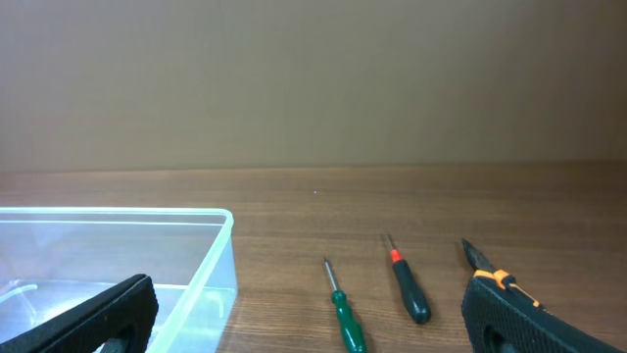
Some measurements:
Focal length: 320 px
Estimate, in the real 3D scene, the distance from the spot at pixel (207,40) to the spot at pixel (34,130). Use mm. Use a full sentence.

Measured point to point, the spot at pixel (207,40) and the spot at pixel (34,130) are 457 millimeters apart.

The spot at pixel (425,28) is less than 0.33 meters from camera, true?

no

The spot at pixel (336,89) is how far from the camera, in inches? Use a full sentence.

In camera coordinates, the spot at pixel (336,89) has a depth of 22.9 inches.

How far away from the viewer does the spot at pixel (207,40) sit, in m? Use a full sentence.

The camera is separated from the spot at pixel (207,40) by 0.565 meters.

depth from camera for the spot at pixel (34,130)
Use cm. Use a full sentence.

The estimated depth of the spot at pixel (34,130) from the camera is 68.6 centimeters.

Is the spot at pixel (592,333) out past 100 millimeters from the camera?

yes

